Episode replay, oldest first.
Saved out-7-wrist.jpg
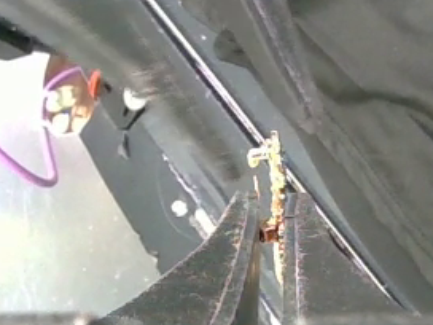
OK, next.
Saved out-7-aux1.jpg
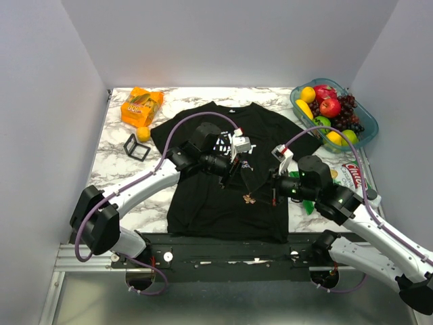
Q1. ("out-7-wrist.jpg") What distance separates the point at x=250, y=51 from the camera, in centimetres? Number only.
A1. 13.8

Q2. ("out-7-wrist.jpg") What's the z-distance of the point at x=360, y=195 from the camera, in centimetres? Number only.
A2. 35.4

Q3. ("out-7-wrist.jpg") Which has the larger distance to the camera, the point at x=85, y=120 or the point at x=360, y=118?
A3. point at x=85, y=120

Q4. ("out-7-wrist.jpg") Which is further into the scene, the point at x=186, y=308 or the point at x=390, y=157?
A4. point at x=390, y=157

